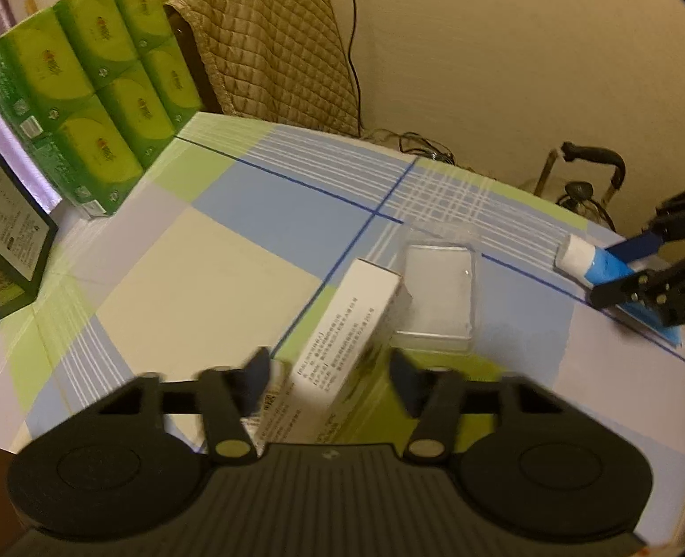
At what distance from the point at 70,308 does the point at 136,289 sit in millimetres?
96

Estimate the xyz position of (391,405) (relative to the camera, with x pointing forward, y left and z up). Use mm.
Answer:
(184, -29, -75)

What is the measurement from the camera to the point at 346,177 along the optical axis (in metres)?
0.296

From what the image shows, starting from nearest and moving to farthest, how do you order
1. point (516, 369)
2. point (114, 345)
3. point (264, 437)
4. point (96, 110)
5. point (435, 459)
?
point (435, 459) → point (264, 437) → point (516, 369) → point (114, 345) → point (96, 110)

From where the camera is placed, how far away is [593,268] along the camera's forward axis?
0.594 ft

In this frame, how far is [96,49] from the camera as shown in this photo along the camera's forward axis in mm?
223

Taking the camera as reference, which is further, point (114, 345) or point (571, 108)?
point (571, 108)

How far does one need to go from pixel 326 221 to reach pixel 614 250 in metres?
0.240

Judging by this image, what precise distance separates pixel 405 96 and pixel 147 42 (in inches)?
24.79

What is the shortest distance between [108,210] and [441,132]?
2.503ft

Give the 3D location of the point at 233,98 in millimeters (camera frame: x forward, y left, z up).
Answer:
(509, 194, 324)

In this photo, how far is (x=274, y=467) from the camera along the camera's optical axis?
54 millimetres

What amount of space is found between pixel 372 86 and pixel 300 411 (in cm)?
84.5

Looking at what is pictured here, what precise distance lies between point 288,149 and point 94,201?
0.236 meters

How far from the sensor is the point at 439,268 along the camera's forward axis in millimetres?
230

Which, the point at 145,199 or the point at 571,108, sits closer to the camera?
the point at 145,199

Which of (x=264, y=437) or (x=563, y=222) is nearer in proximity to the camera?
(x=264, y=437)

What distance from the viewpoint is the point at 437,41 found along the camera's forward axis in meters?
0.572

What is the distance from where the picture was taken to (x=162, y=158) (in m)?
0.368

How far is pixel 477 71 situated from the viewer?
1.915 feet

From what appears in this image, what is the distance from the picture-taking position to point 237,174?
321 mm

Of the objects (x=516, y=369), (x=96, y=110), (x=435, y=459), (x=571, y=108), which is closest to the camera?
(x=435, y=459)

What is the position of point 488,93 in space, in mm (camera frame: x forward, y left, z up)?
(612, -334, 415)
